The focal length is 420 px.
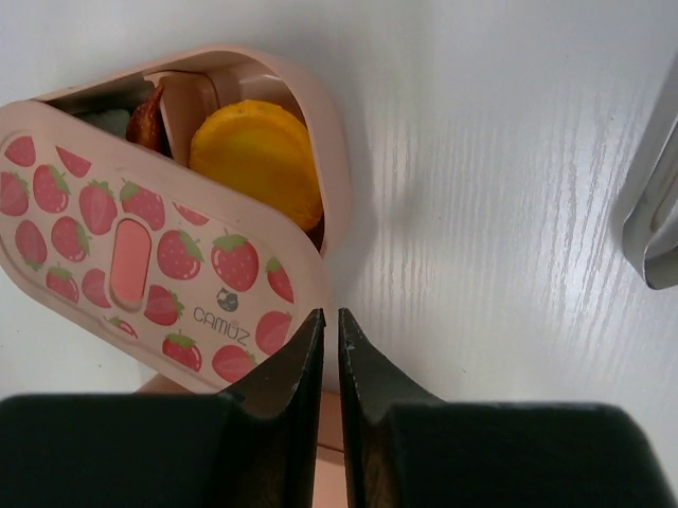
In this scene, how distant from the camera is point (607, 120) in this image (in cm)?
15.7

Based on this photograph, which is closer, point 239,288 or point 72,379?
point 239,288

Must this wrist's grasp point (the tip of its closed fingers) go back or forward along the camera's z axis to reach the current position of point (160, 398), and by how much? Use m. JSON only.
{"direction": "back", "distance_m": 0.115}

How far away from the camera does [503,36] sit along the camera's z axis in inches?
6.20

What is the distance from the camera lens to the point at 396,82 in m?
0.175

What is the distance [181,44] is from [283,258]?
12.2cm

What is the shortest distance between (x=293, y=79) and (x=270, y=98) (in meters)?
0.032

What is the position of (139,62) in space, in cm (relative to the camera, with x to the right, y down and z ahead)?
(-10.1, -9.8, 20.7)

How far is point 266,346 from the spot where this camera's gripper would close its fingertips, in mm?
41

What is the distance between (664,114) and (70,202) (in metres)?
0.246

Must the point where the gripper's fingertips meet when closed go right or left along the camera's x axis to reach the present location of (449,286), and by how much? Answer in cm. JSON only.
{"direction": "right", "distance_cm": 5.7}

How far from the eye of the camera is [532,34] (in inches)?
6.09

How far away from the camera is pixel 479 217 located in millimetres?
184

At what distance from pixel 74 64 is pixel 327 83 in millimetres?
143

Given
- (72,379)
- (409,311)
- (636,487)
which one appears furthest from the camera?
(72,379)

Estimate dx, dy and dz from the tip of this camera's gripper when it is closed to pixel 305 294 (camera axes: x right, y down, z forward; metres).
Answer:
(-0.009, -0.006, 0.010)

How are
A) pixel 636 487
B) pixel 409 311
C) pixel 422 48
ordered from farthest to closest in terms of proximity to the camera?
1. pixel 409 311
2. pixel 422 48
3. pixel 636 487

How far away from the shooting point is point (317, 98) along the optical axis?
0.172 meters

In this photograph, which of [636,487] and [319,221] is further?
[319,221]

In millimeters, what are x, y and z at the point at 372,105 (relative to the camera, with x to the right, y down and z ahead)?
(15, -67, 181)

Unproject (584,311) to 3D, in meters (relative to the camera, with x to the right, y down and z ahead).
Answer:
(0.110, 0.024, 0.184)

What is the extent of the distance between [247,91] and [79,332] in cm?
22.1

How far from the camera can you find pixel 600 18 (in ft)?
0.482

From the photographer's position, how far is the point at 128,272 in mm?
187

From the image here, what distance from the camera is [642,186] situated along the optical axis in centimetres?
16.1

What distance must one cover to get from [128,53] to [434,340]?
8.38 inches

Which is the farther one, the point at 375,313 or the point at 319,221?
the point at 375,313
